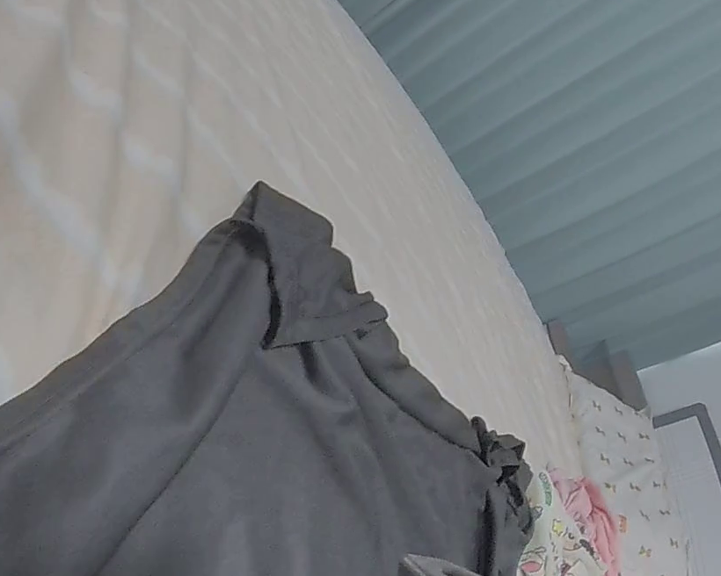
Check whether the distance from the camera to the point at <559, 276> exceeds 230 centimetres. No
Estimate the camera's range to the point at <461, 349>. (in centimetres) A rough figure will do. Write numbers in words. Fifty-nine centimetres
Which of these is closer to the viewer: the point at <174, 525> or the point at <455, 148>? The point at <174, 525>
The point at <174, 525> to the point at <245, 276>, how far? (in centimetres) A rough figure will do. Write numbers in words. Thirteen centimetres
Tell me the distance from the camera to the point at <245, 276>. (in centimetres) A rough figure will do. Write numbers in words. Twenty-four centimetres
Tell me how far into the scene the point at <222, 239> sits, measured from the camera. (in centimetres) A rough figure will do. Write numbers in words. Twenty-four centimetres
